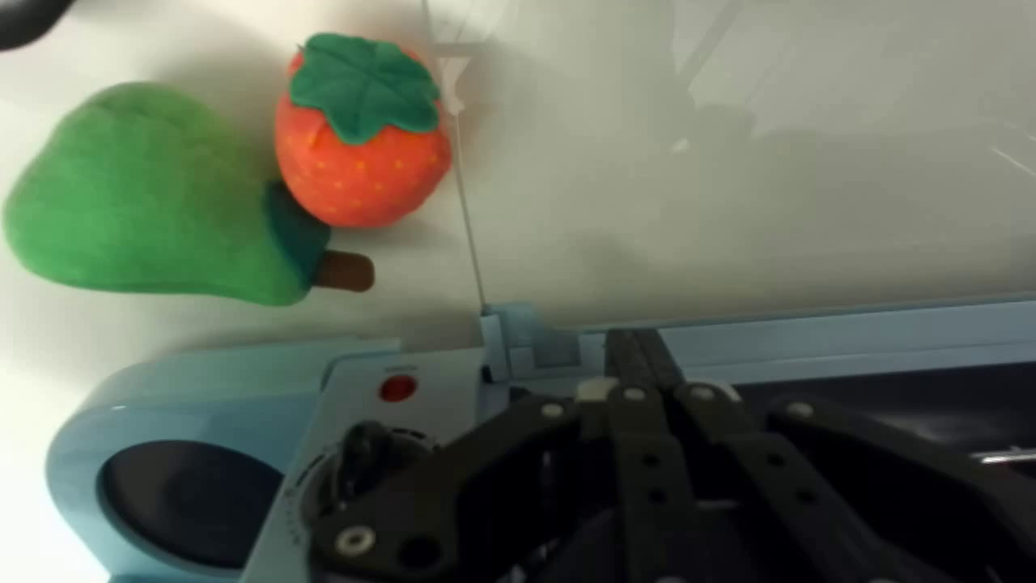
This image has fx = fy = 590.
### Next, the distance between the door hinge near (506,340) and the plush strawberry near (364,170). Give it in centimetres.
about 7.8 centimetres

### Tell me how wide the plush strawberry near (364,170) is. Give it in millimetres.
about 46 millimetres

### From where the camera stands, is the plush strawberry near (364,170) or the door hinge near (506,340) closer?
the plush strawberry

